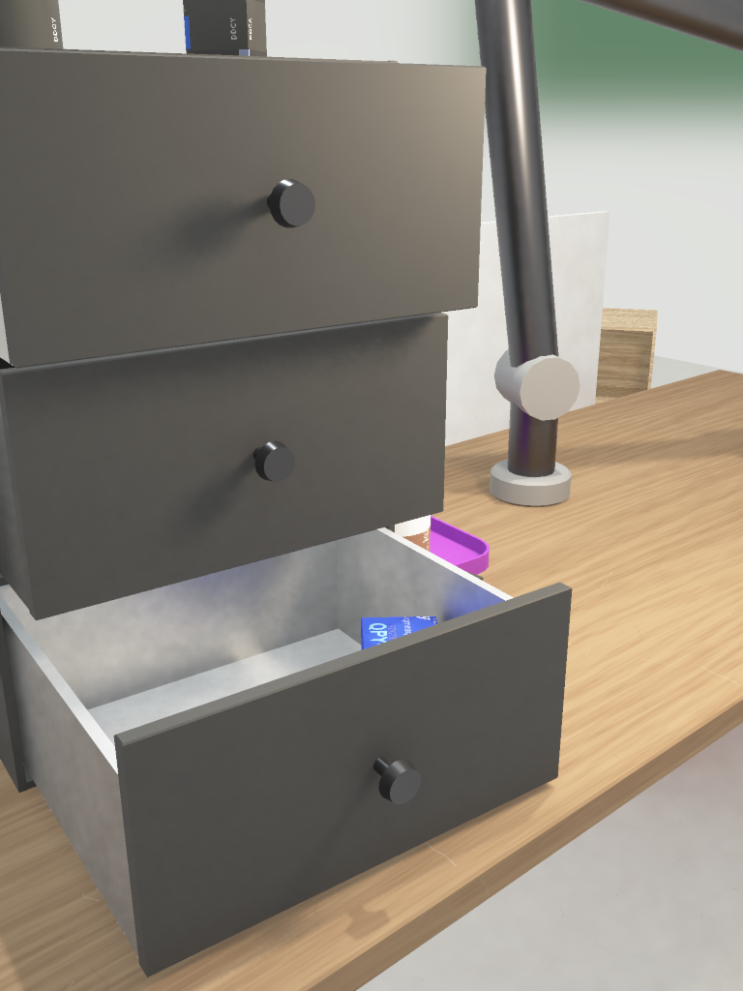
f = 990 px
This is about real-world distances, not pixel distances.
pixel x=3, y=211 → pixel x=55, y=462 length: 0.155 metres
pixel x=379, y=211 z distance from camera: 0.640 metres
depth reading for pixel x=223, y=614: 0.880 metres
